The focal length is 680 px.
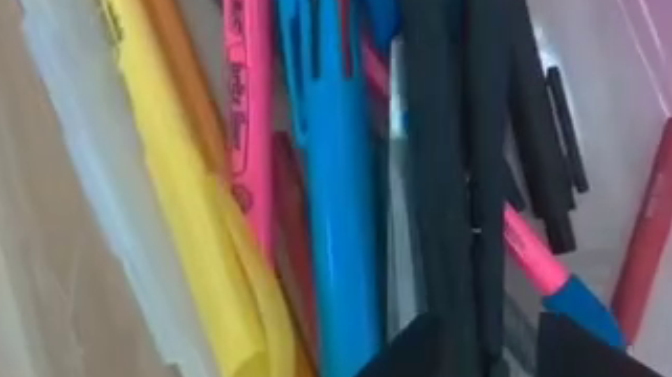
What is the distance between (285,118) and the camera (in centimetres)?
15.9

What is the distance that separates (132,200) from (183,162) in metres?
0.036

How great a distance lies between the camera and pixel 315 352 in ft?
0.483

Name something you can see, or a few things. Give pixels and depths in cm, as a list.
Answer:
- dark pen (484, 158): 13.9 cm

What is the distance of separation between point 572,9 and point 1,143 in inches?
5.68

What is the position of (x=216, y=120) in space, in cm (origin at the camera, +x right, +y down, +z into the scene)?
(-2.6, -1.5, 16.0)

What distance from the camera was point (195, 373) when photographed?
0.570 feet

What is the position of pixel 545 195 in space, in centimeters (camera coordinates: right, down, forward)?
(4.7, 0.2, 14.9)

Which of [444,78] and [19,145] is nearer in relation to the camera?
[444,78]

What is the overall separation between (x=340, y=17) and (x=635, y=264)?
0.281 ft

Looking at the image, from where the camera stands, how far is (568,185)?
0.492 ft

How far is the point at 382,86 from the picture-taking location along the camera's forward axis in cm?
14.7

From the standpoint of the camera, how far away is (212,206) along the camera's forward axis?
0.477 feet

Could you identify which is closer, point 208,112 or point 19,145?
point 208,112

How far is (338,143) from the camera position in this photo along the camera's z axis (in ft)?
0.479

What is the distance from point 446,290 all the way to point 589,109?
0.057 m

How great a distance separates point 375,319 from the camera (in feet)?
0.474
